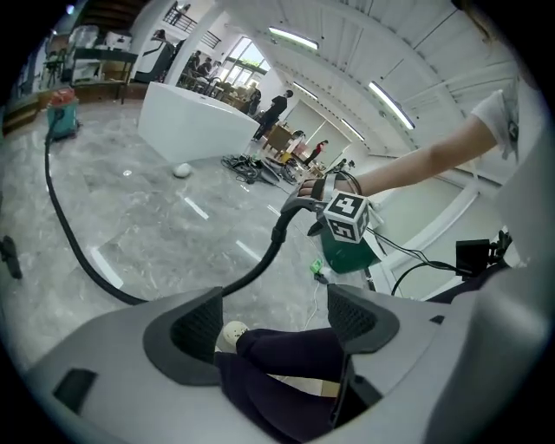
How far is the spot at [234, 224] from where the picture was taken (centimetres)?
About 100.4 cm.
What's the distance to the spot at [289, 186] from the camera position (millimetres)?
About 2344 mm.
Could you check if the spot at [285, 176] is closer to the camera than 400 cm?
Yes.
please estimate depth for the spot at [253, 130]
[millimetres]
About 1764 mm.
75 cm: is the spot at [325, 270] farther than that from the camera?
Yes.
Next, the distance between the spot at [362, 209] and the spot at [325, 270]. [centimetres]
About 127.6 cm.
